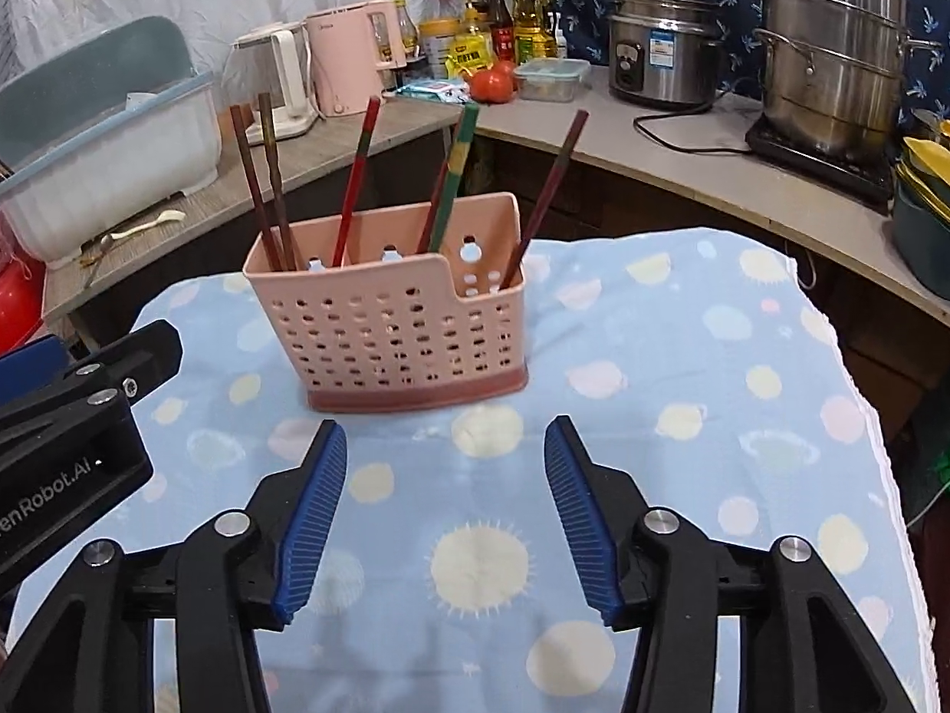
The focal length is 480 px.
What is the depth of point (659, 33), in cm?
74.3
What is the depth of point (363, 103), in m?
0.911
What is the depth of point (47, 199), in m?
0.500
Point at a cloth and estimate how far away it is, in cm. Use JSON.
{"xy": [448, 658], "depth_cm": 22.9}
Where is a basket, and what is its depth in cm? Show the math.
Pixel: (376, 333)
Endpoints: (273, 326), (523, 292)
Apparent size = sqrt((523 - 273)^2 + (326 - 292)^2) = 252 px
Actual size: about 18.0 cm
Depth = focal length * actual size / apparent size = 480 * 18.0 / 252 = 34.3 cm
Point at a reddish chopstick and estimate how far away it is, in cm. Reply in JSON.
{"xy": [372, 107], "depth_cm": 29.2}
